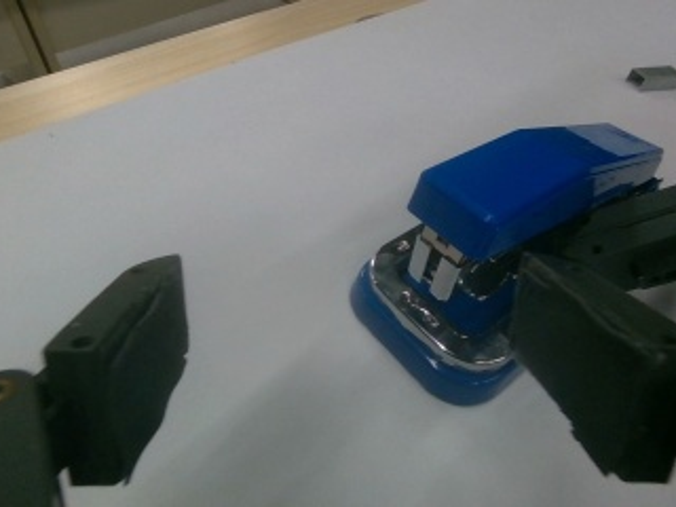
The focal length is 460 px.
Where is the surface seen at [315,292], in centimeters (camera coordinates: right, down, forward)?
(-0.8, 1.4, 16.3)

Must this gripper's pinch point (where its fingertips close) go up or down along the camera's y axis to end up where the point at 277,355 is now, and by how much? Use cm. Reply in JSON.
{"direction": "down", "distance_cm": 2.5}

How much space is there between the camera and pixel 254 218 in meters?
0.184

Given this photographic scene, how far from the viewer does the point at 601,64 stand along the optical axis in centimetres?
28.9

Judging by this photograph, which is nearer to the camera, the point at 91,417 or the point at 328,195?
the point at 91,417

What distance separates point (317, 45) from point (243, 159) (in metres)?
0.123

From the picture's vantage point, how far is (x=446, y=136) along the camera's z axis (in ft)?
0.756

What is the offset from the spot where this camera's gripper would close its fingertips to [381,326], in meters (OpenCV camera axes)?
(0.012, 0.016, 0.033)

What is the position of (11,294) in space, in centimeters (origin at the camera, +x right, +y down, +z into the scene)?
(-11.5, 1.5, 15.3)

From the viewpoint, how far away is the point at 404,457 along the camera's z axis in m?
0.127

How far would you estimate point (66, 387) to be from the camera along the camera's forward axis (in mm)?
63

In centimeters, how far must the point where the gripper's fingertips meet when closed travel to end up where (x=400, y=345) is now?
4.0

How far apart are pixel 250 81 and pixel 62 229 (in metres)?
0.133

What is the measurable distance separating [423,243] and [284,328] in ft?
0.183

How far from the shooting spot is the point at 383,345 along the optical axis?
0.150 metres

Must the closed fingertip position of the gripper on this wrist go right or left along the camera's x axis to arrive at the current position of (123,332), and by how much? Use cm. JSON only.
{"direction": "left", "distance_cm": 3.5}

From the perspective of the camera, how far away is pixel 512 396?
0.142m

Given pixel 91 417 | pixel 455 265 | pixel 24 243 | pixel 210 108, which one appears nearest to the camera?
pixel 91 417

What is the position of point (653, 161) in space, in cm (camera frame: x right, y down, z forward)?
(10.4, -3.0, 15.9)

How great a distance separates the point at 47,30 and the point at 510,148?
4.466 feet

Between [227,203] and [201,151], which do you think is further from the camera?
[201,151]

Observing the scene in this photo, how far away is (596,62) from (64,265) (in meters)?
0.313

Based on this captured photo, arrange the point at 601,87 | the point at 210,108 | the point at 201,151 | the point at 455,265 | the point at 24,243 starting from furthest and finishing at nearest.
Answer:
the point at 601,87
the point at 210,108
the point at 201,151
the point at 24,243
the point at 455,265

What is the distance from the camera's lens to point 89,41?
3.907 feet

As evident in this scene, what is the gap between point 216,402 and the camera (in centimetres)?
13.3

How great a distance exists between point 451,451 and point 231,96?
0.663ft

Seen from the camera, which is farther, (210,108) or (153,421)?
(210,108)
